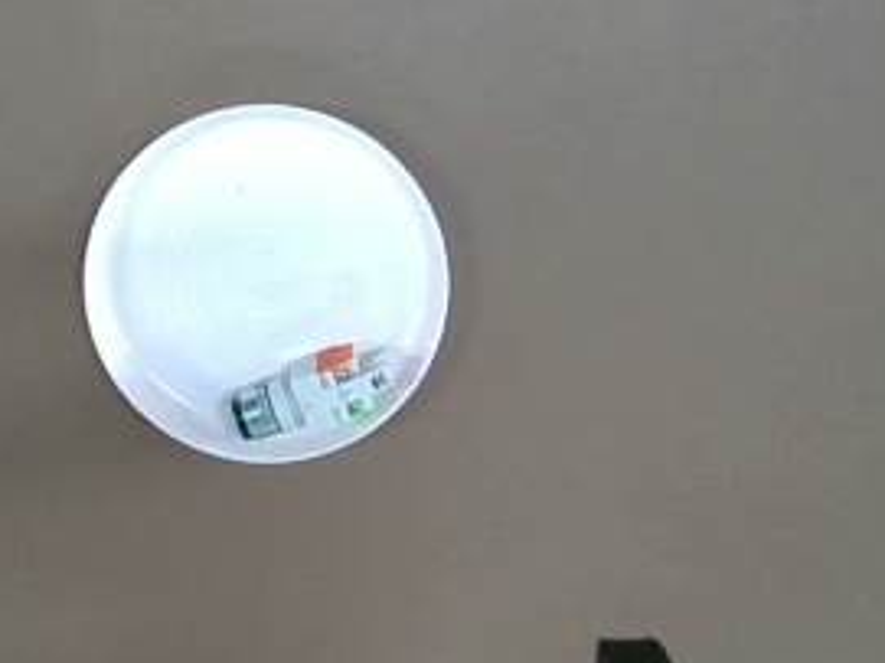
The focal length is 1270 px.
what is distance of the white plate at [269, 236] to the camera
Approximately 0.652 m.
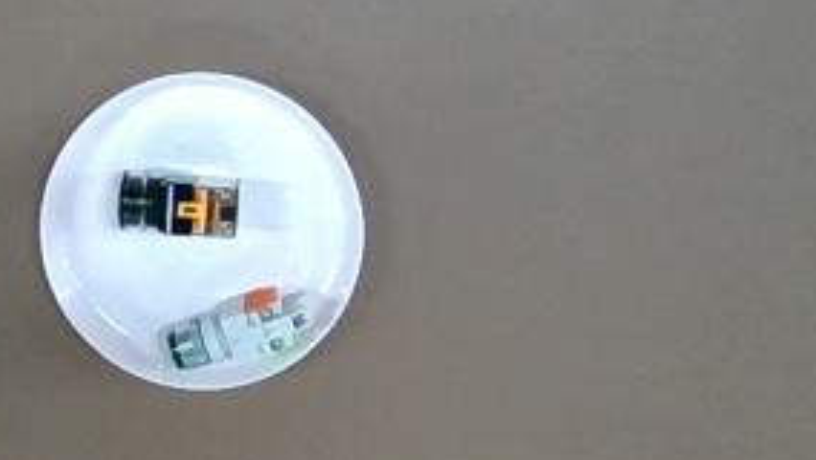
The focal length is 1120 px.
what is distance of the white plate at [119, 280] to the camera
Approximately 0.657 m.
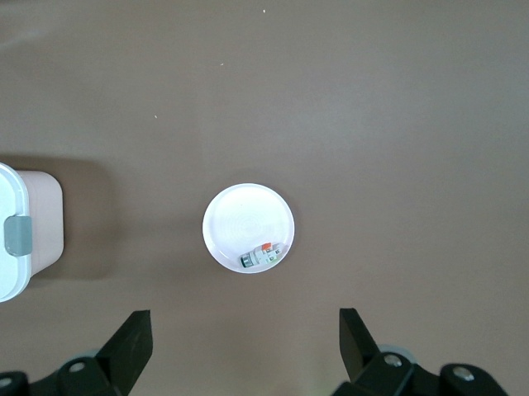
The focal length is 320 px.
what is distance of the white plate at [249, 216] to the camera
Approximately 0.656 m.
